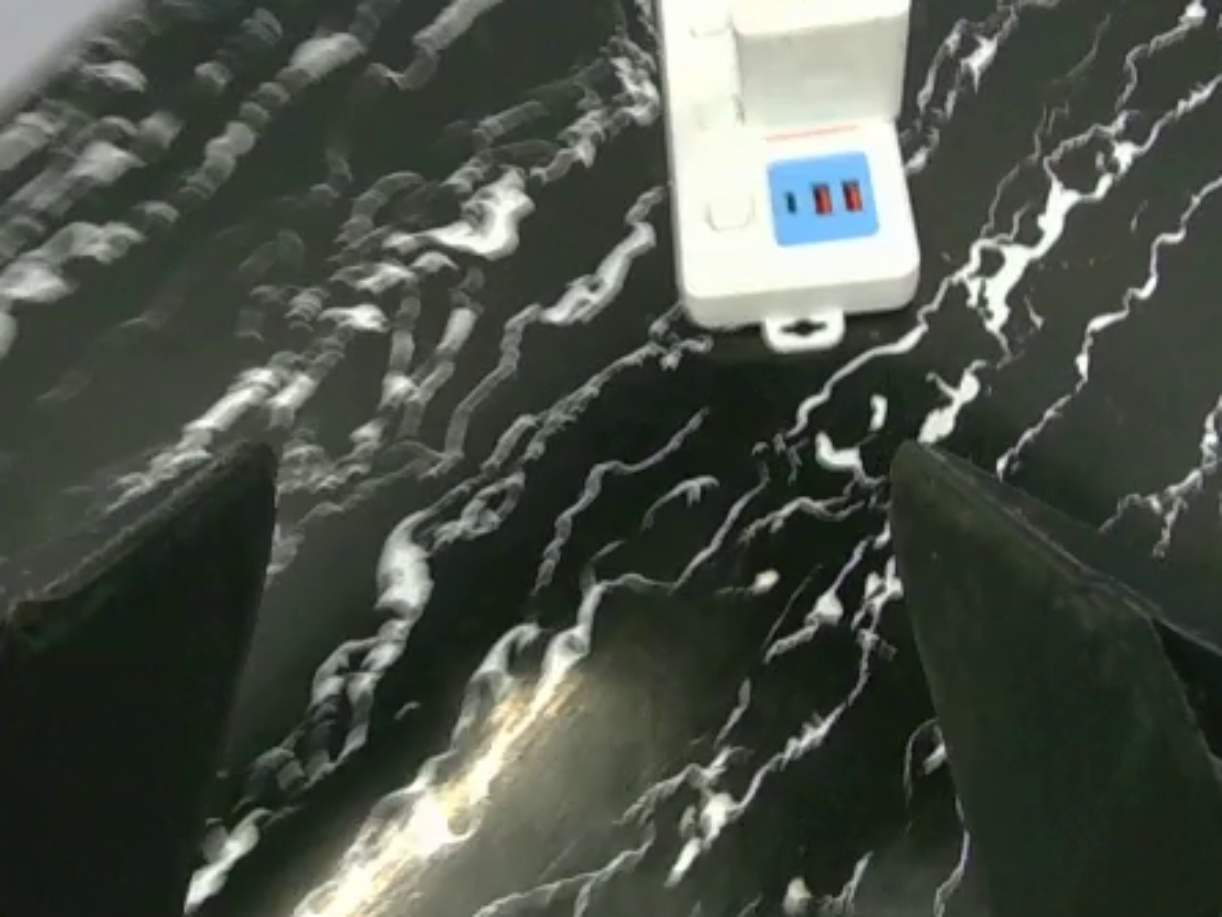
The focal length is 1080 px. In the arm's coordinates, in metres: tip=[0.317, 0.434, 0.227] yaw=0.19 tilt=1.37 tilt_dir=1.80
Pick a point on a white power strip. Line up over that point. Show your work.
White power strip: at (784, 12)
Where the gripper would land: (721, 714)
Gap right in the image ≈ 0.040 m
Gap up in the image ≈ 0.189 m
Image right, in the arm's axes = (cos(yaw), sin(yaw)) = (cos(0.19), sin(0.19)) = (0.982, 0.189)
Image up, in the arm's axes = (-sin(yaw), cos(yaw)) = (-0.189, 0.982)
Move = gap right × image right + gap up × image up = 0.040 × (0.982, 0.189) + 0.189 × (-0.189, 0.982) = (0.004, 0.193) m
Goal = tip + move = (0.317, 0.434) + (0.004, 0.193) = (0.321, 0.627) m
Distance to move = √(0.004² + 0.193²) = 0.193 m
Lined up before the move (within 0.02 m)? 0.193 ≥ 0.02, so no
